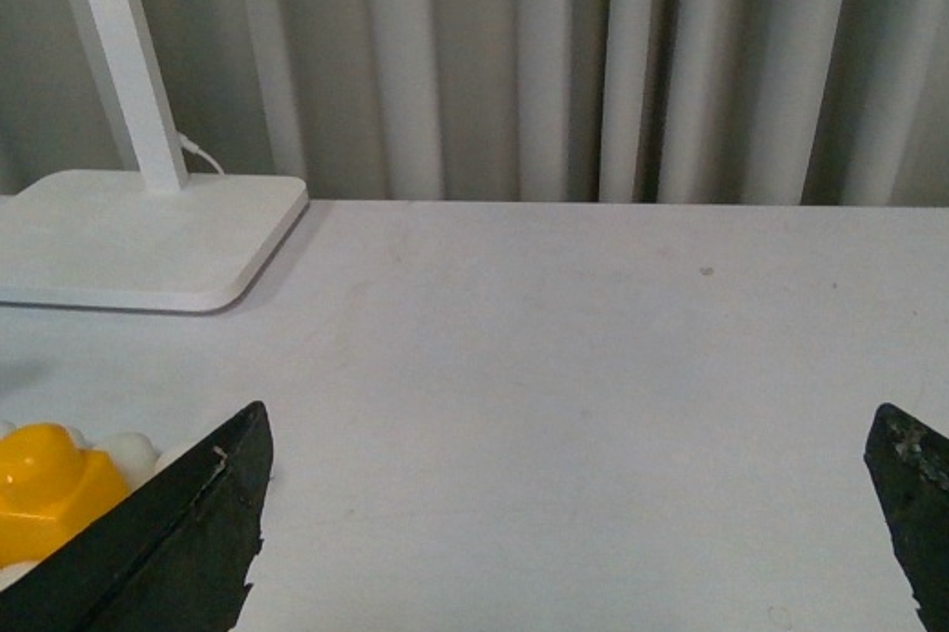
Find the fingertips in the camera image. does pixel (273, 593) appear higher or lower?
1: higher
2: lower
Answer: 2
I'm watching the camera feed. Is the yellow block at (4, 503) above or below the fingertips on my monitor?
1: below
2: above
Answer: 1
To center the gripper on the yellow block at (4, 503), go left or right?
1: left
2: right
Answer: 1
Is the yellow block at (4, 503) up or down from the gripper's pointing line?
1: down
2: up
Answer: 1
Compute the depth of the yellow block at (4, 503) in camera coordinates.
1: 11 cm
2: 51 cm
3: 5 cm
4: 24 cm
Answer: 4
